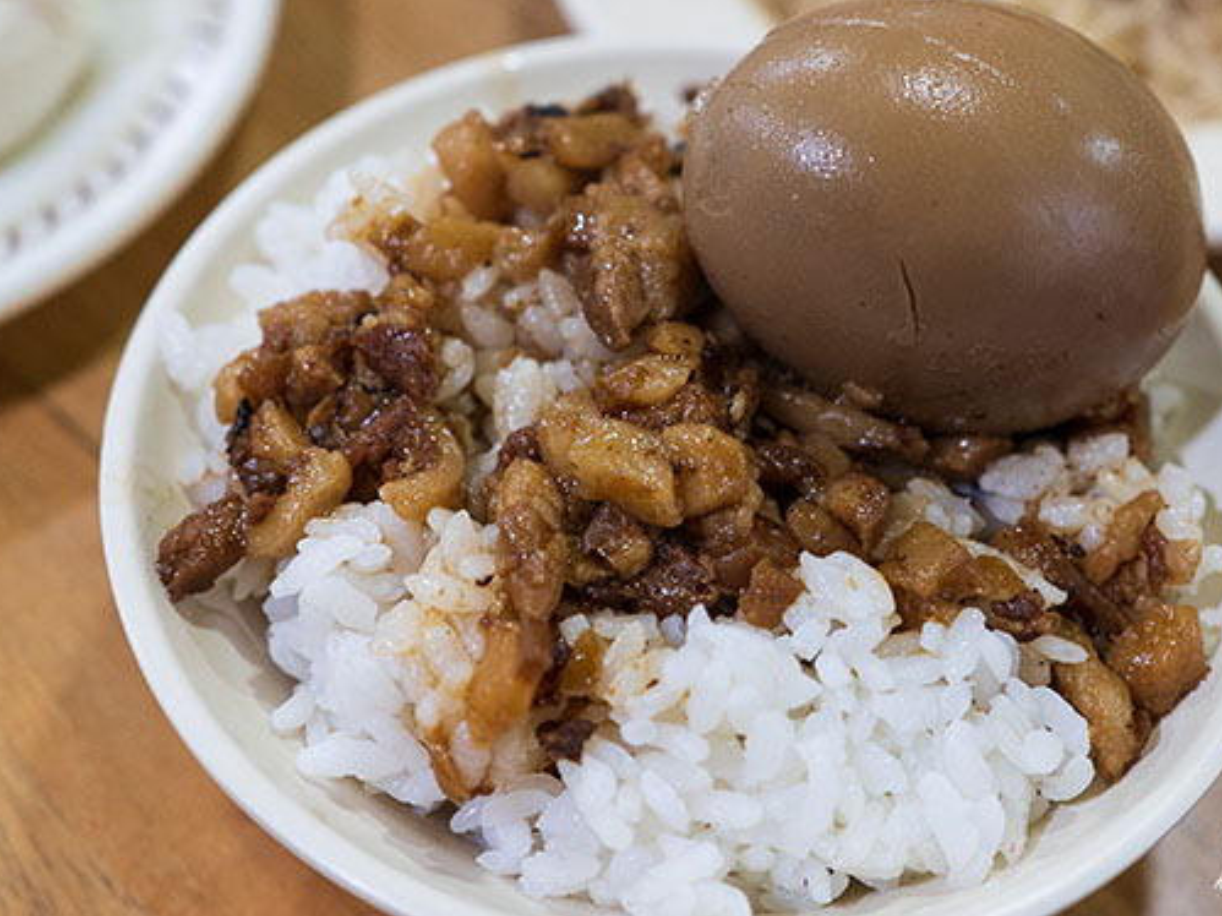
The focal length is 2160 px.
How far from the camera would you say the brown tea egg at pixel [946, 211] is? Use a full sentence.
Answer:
The distance from the camera to the brown tea egg at pixel [946, 211] is 216 millimetres.
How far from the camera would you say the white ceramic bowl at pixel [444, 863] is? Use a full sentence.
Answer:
The distance from the camera to the white ceramic bowl at pixel [444, 863] is 207 millimetres.
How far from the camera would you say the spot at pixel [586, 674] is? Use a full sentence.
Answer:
The distance from the camera to the spot at pixel [586, 674] is 210 millimetres.
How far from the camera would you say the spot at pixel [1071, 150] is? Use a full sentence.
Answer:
The distance from the camera to the spot at pixel [1071, 150] is 217 millimetres.
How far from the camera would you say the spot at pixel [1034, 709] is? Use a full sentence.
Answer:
The distance from the camera to the spot at pixel [1034, 709] is 214 millimetres.
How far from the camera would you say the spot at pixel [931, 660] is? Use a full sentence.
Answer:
The distance from the camera to the spot at pixel [931, 660] is 213 millimetres.
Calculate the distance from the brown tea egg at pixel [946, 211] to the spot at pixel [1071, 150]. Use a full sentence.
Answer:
As the crow flies, the brown tea egg at pixel [946, 211] to the spot at pixel [1071, 150] is 14 millimetres.
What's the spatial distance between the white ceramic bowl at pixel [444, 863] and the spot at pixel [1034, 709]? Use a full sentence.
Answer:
A string stretched from the white ceramic bowl at pixel [444, 863] to the spot at pixel [1034, 709] would measure 60 millimetres.
